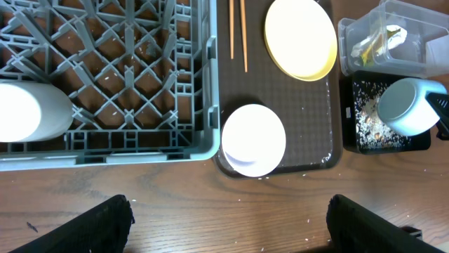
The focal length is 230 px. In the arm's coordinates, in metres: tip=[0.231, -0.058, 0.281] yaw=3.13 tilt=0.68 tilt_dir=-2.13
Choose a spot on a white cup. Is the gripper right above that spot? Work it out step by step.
White cup: at (36, 119)
Spot straight below the gripper: (154, 165)
Gap right in the image ≈ -0.126 m
Gap up in the image ≈ 0.053 m
Image right, in the arm's axes = (cos(yaw), sin(yaw)) = (cos(3.13), sin(3.13)) = (-1.000, 0.012)
Image up, in the arm's axes = (-sin(yaw), cos(yaw)) = (-0.012, -1.000)
Move = gap right * image right + gap up * image up = -0.126 * (-1.000, 0.012) + 0.053 * (-0.012, -1.000) = (0.125, -0.055) m
Target = tip + move = (0.231, -0.058) + (0.125, -0.055) = (0.356, -0.113) m
Distance to move = sqrt(0.125^2 + (-0.055)^2) = 0.137 m
Lined up (within 0.02 m)? 0.137 >= 0.02, so no
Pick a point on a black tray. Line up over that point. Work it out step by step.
Black tray: at (303, 101)
Spot straight below the gripper: (154, 165)
Gap right in the image ≈ 0.295 m
Gap up in the image ≈ 0.128 m
Image right, in the arm's axes = (cos(yaw), sin(yaw)) = (cos(3.13), sin(3.13)) = (-1.000, 0.012)
Image up, in the arm's axes = (-sin(yaw), cos(yaw)) = (-0.012, -1.000)
Move = gap right * image right + gap up * image up = 0.295 * (-1.000, 0.012) + 0.128 * (-0.012, -1.000) = (-0.297, -0.124) m
Target = tip + move = (0.231, -0.058) + (-0.297, -0.124) = (-0.066, -0.182) m
Distance to move = sqrt((-0.297)^2 + (-0.124)^2) = 0.322 m
Lined up before moving (within 0.02 m)? 0.322 >= 0.02, so no
